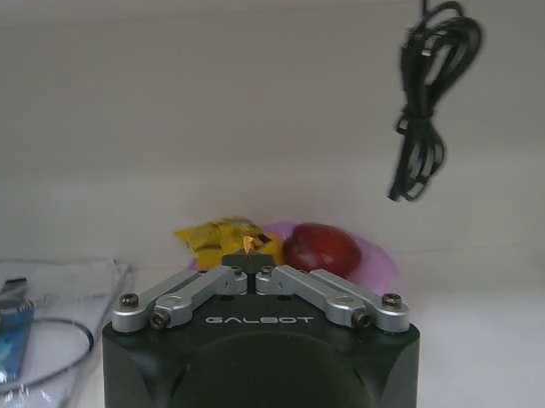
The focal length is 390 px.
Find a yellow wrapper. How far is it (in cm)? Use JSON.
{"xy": [220, 237], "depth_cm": 43.2}
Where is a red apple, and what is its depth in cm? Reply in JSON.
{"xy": [322, 247], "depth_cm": 42.0}
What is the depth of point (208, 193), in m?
0.52
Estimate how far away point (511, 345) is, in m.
0.36
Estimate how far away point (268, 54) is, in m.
0.47
